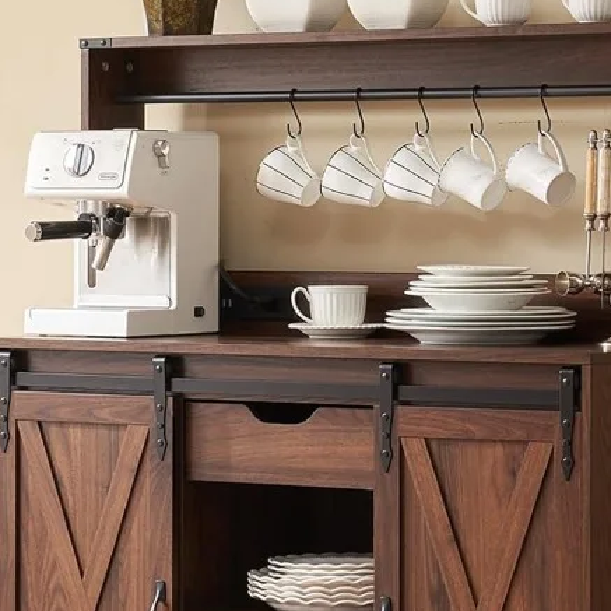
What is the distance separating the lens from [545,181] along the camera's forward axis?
5.83m

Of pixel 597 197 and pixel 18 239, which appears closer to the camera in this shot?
pixel 597 197

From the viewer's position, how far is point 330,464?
5675 mm

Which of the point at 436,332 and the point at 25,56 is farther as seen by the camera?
the point at 25,56

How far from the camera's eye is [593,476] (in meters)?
5.29

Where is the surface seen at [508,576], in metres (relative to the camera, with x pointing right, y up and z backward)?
(0.28, -0.38, -5.41)

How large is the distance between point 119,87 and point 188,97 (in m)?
0.14

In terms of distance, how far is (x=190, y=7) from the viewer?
246 inches

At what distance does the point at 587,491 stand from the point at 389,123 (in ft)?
3.86

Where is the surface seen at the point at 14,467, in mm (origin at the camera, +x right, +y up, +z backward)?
(-458, -256, -6082)

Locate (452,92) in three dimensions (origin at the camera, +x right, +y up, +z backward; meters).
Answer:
(0.23, 0.33, -6.07)

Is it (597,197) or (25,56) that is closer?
(597,197)

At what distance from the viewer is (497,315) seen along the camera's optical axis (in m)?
5.67

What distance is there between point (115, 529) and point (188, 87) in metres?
0.94

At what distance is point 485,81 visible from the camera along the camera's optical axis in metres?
6.11

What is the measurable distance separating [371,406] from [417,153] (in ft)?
2.03

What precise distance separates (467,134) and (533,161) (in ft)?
1.01

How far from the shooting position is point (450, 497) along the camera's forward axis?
5.48 metres

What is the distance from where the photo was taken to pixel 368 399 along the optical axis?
18.4ft

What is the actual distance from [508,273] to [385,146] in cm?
61

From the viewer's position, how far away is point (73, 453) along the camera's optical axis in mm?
5997
